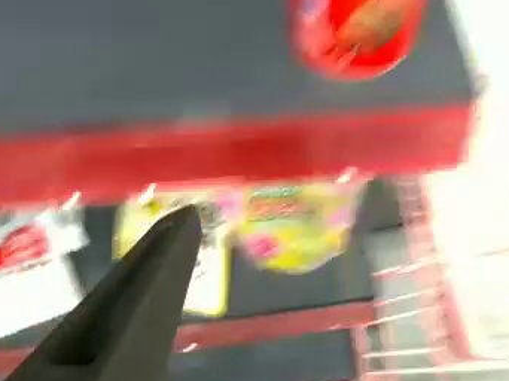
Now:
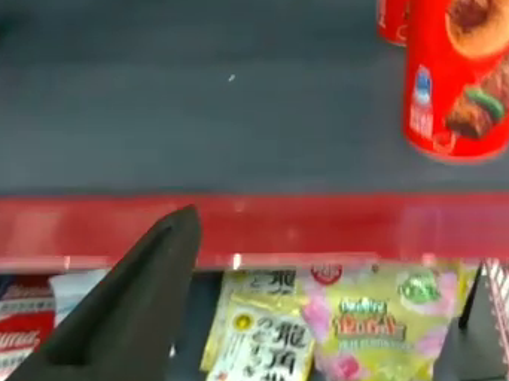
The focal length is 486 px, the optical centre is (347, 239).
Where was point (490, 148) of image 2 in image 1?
[387, 59]
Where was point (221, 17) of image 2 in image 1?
out of view
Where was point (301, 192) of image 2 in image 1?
[199, 122]
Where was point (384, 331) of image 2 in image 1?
[294, 211]
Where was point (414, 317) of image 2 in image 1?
[321, 198]
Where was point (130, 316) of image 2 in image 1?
on the gripper
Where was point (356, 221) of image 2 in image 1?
[259, 146]
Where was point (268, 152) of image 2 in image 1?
[157, 75]
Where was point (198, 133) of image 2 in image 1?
[70, 51]
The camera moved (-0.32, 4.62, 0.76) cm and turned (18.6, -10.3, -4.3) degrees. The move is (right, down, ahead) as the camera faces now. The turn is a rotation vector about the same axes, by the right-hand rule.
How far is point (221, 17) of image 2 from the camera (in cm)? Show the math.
Match in image 1: out of view, so can't triangulate
Estimated depth ≈ 40.6 cm
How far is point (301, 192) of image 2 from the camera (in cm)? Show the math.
Match in image 1: (199, 122)
Lens distortion: small
Without the rotation = (199, 122) rotated by (-18.6, 10.3, 4.3) degrees = (296, 277)
Shift in y = 277 − 192 = 85 px
Pixels from centre = 277 − 239 = 38 px
Depth = (focal length × move down − pixels from centre × move ahead) / shift = (486 × 4.62 − 38 × 0.76) / 85 = (2245.32 − 28.88) / 85 = 2216.44 / 85 = 26.1 cm
